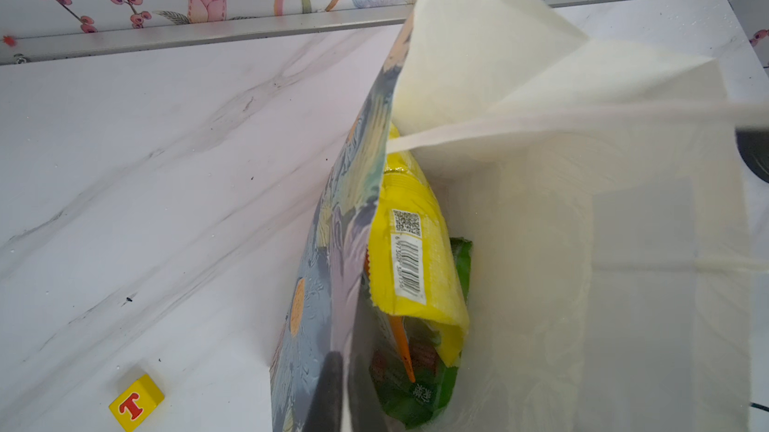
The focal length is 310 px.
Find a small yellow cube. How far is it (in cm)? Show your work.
Location: (141, 398)
Endpoints: (125, 390), (148, 415)
Apparent size = sqrt((148 - 125)^2 + (415 - 390)^2) = 34 px
Physical size ≈ 2.9 cm
Distance = focal length * physical size / apparent size = 310 * 2.9 / 34 = 26.4 cm
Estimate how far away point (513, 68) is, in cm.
12.4
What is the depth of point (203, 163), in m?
0.348
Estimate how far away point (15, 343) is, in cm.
28.6
